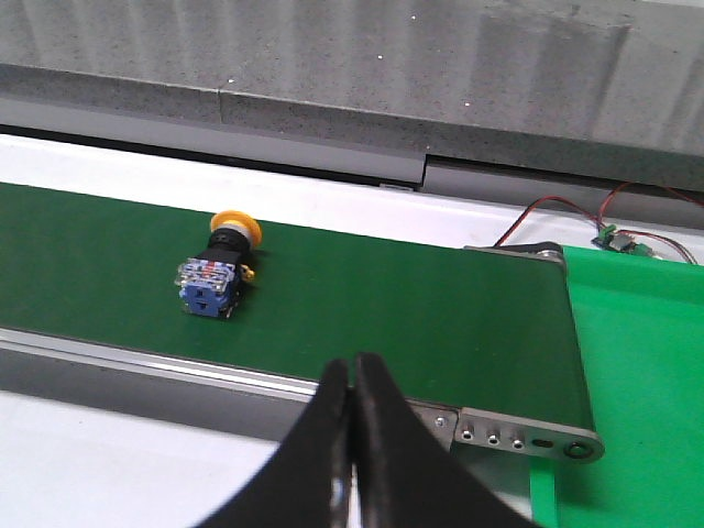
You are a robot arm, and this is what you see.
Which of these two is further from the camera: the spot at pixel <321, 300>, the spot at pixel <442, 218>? the spot at pixel <442, 218>
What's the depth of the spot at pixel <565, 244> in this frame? 55.3 cm
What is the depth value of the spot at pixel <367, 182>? 62.9 cm
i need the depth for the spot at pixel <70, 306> 36.3 cm
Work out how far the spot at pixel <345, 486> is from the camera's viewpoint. 6.8 cm
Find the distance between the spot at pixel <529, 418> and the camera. 31.0 cm
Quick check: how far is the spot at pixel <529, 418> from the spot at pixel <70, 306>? 29.8 cm
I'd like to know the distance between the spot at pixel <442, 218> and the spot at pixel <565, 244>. 12.6 cm
